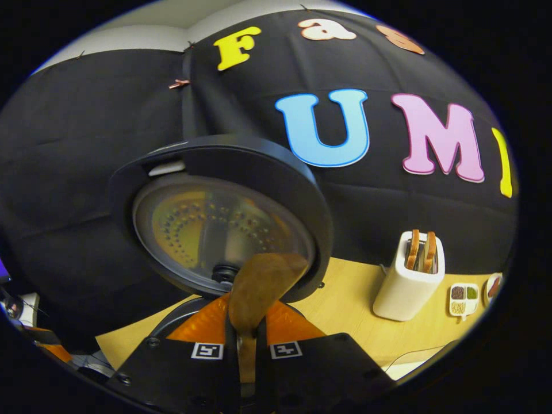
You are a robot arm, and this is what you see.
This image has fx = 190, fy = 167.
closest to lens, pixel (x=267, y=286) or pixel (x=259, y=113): pixel (x=267, y=286)
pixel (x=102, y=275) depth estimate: 0.442 metres
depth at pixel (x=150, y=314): 0.597 metres
